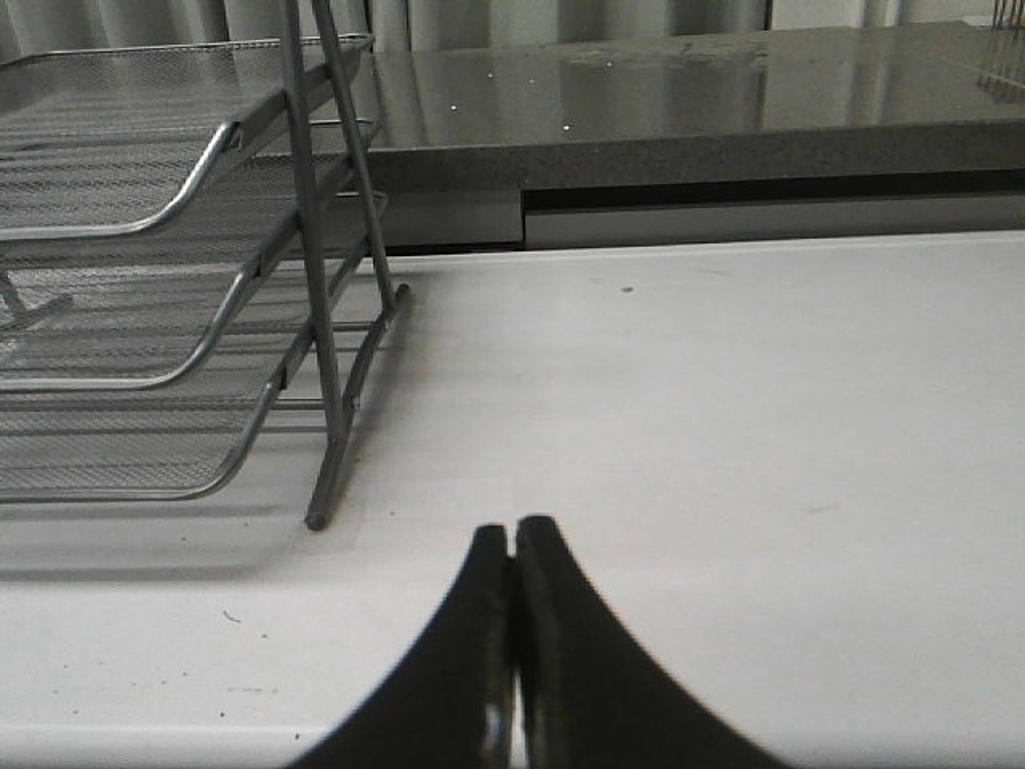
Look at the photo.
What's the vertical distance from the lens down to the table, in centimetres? 25.7 centimeters
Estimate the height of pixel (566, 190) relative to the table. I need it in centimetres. 5.0 centimeters
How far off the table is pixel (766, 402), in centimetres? 0.0 centimeters
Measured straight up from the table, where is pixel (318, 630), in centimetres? 0.0 centimeters
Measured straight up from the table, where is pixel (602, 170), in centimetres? 6.9 centimeters
